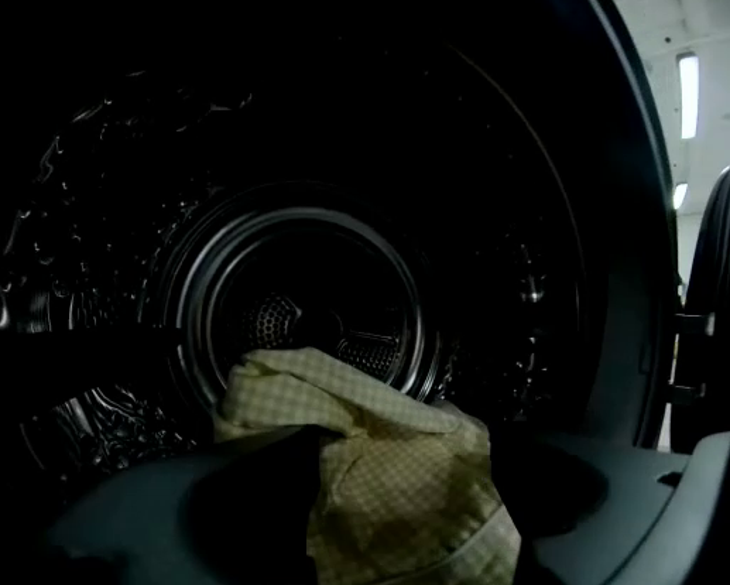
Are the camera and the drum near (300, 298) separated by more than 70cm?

No

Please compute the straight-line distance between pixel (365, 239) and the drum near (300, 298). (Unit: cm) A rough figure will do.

19cm

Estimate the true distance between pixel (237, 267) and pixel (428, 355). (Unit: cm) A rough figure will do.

45cm

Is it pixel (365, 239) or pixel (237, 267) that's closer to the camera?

Pixel (237, 267)

